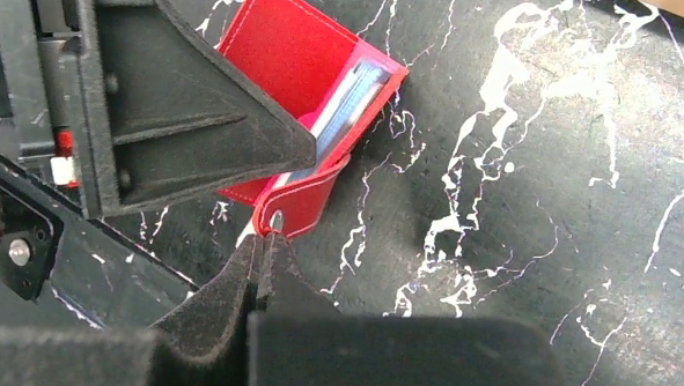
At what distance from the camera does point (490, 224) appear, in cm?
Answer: About 24.9 cm
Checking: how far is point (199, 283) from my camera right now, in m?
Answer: About 0.305 m
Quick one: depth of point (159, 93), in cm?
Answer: About 15.0 cm
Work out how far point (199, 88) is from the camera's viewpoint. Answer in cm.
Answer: About 15.7 cm
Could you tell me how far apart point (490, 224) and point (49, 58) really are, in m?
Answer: About 0.200 m
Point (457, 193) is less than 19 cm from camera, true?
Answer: No
